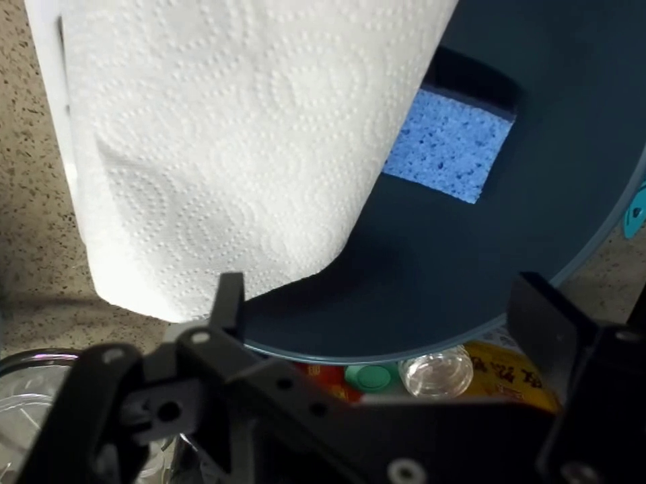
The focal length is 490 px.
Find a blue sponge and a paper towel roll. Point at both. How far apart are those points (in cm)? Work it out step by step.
Blue sponge: at (450, 140), depth ≈ 31.4 cm
Paper towel roll: at (241, 96), depth ≈ 19.8 cm
Difference across the image ≈ 12.3 cm
Depth difference = 31.4 - 19.8 = 11.6 cm
Total distance = sqrt(difference across the image^2 + depth difference^2) = sqrt(12.3^2 + 11.6^2) = 16.9 cm
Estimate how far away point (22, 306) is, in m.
0.471
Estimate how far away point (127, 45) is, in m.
0.180
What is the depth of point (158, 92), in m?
0.192
